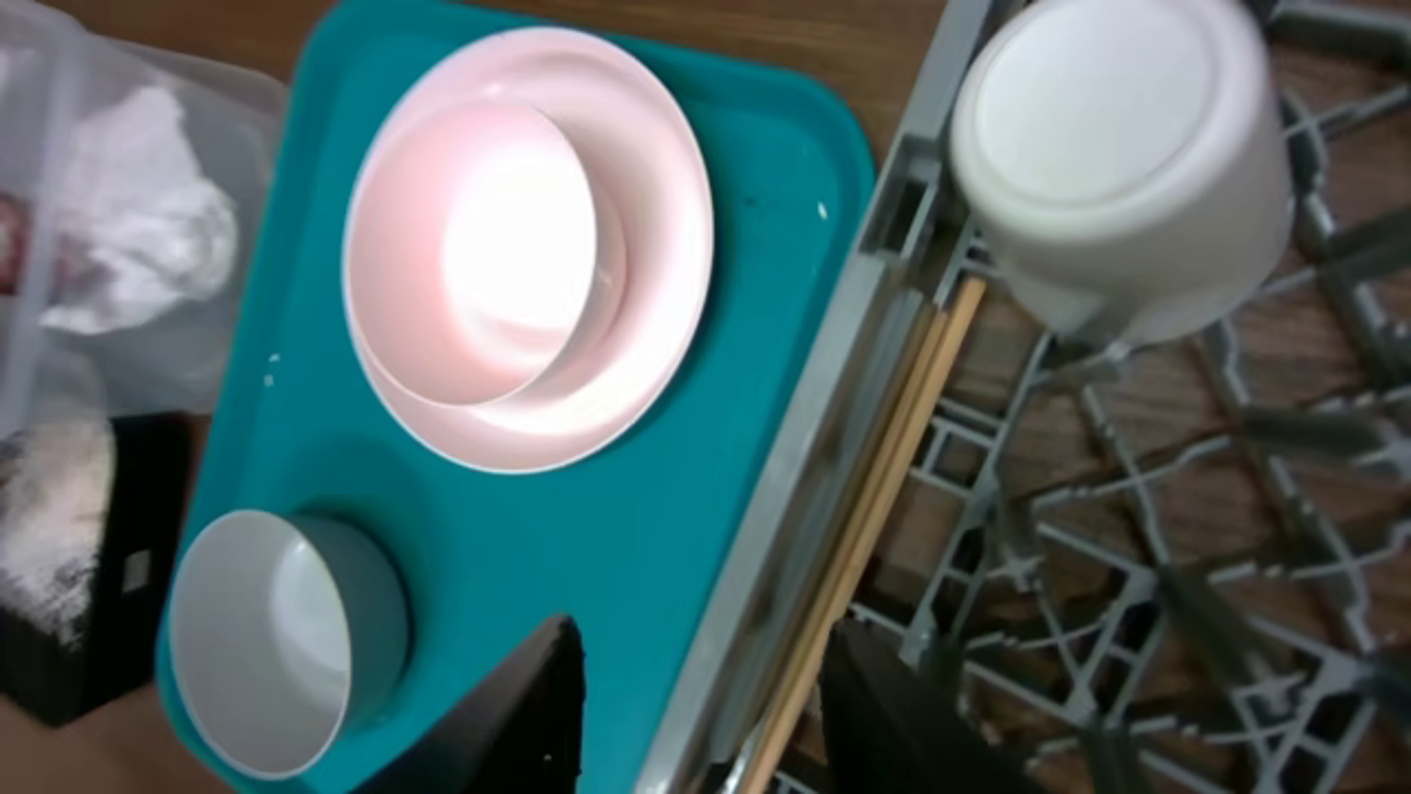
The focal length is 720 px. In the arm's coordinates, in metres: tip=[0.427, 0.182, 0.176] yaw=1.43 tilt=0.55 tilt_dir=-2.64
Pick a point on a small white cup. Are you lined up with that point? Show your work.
Small white cup: at (287, 620)
Going straight down, the gripper lands at: (858, 502)
Error right in the picture ≈ -0.291 m
Error up in the picture ≈ -0.083 m
Picture right, in the arm's axes = (cos(yaw), sin(yaw)) = (cos(1.43), sin(1.43)) = (0.140, 0.990)
Picture up, in the arm's axes = (-sin(yaw), cos(yaw)) = (-0.990, 0.140)
Move = error right · picture right + error up · picture up = -0.291 · (0.140, 0.990) + (-0.083) · (-0.990, 0.140) = (0.041, -0.300) m
Goal = tip + move = (0.427, 0.182) + (0.041, -0.300) = (0.468, -0.118) m
Distance to move = √(0.041² + (-0.300)²) = 0.303 m
Lined up (within 0.02 m)? 0.303 ≥ 0.02, so no
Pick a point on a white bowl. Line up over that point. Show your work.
White bowl: at (481, 234)
Going straight down, the gripper lands at: (858, 502)
Error right in the picture ≈ -0.172 m
Error up in the picture ≈ 0.106 m
Picture right, in the arm's axes = (cos(yaw), sin(yaw)) = (cos(1.43), sin(1.43)) = (0.140, 0.990)
Picture up, in the arm's axes = (-sin(yaw), cos(yaw)) = (-0.990, 0.140)
Move = error right · picture right + error up · picture up = -0.172 · (0.140, 0.990) + 0.106 · (-0.990, 0.140) = (-0.129, -0.155) m
Goal = tip + move = (0.427, 0.182) + (-0.129, -0.155) = (0.298, 0.027) m
Distance to move = √((-0.129)² + (-0.155)²) = 0.202 m
Already lined up (within 0.02 m)? 0.202 ≥ 0.02, so no
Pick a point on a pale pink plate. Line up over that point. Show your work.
Pale pink plate: at (556, 69)
Going straight down, the gripper lands at: (858, 502)
Error right in the picture ≈ -0.127 m
Error up in the picture ≈ 0.169 m
Picture right, in the arm's axes = (cos(yaw), sin(yaw)) = (cos(1.43), sin(1.43)) = (0.140, 0.990)
Picture up, in the arm's axes = (-sin(yaw), cos(yaw)) = (-0.990, 0.140)
Move = error right · picture right + error up · picture up = -0.127 · (0.140, 0.990) + 0.169 · (-0.990, 0.140) = (-0.185, -0.102) m
Goal = tip + move = (0.427, 0.182) + (-0.185, -0.102) = (0.242, 0.080) m
Distance to move = √((-0.185)² + (-0.102)²) = 0.211 m
Already lined up (within 0.02 m)? 0.211 ≥ 0.02, so no
